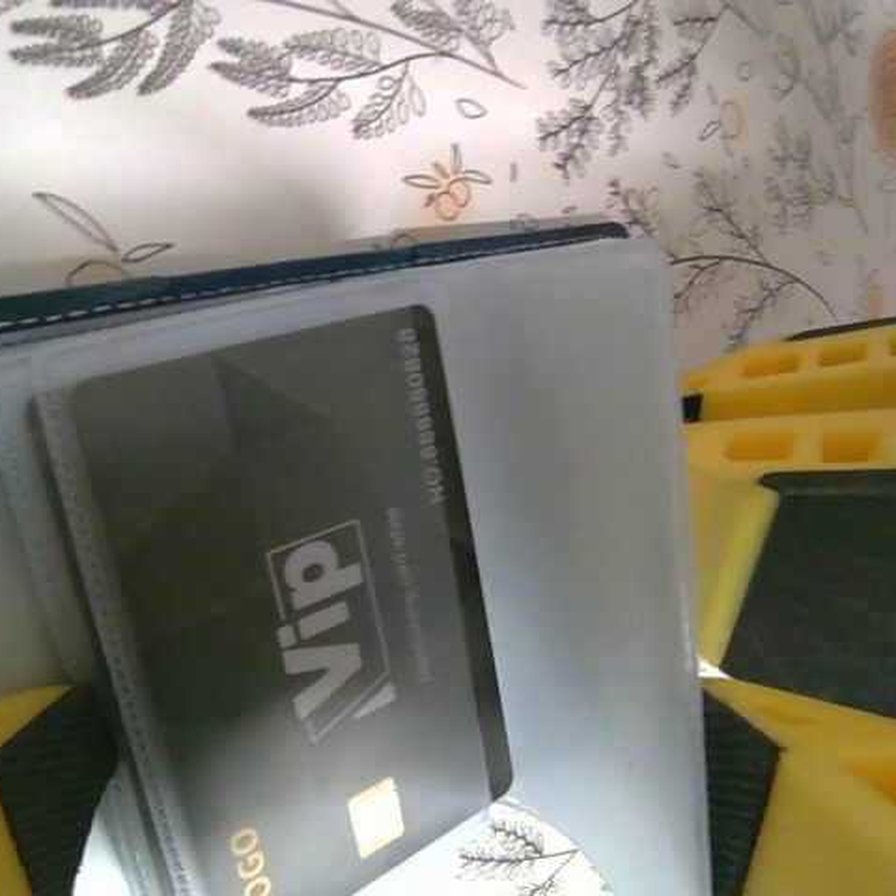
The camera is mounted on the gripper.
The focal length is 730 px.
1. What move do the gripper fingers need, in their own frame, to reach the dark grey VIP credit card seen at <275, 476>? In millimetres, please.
14 millimeters to the left, 26 millimeters up and 18 millimeters forward to get there.
